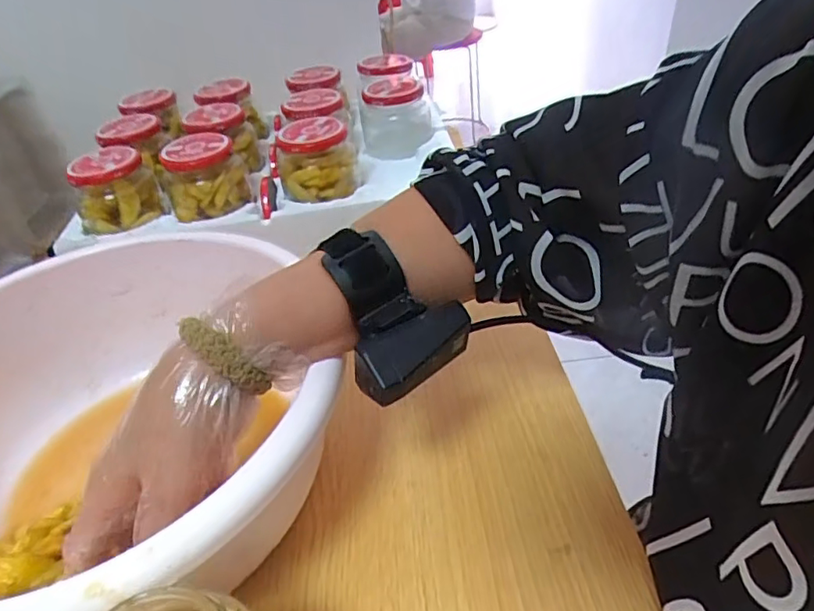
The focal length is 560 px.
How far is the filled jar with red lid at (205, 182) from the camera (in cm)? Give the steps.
Edge pixels: (197, 133), (214, 218)
True size: about 8.8 cm
Apparent size = sqrt((214 - 197)^2 + (218 - 133)^2) = 87 px
Depth = focal length * true size / apparent size = 560 * 8.8 / 87 = 56.6 cm
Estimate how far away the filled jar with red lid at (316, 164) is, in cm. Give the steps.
Edge pixels: (317, 116), (317, 203)
True size: about 9.0 cm
Apparent size = 203 - 116 = 87 px
Depth = focal length * true size / apparent size = 560 * 9.0 / 87 = 57.9 cm
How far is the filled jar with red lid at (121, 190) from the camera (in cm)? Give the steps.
Edge pixels: (101, 148), (128, 230)
True size: about 8.8 cm
Apparent size = sqrt((128 - 101)^2 + (230 - 148)^2) = 86 px
Depth = focal length * true size / apparent size = 560 * 8.8 / 86 = 57.3 cm
